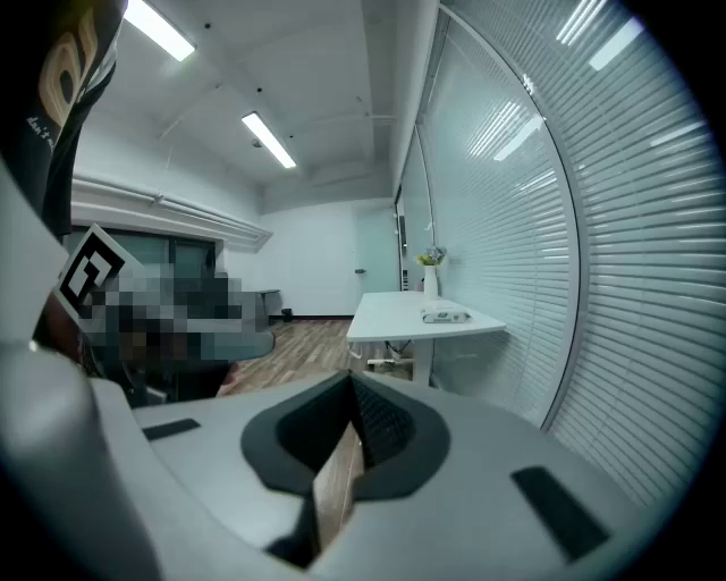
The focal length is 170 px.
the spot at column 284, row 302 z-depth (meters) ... 3.91
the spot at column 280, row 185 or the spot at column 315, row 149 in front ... spot at column 315, row 149
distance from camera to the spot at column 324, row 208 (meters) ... 3.63
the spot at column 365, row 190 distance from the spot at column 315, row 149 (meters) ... 1.38
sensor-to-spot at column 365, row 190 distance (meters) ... 3.49
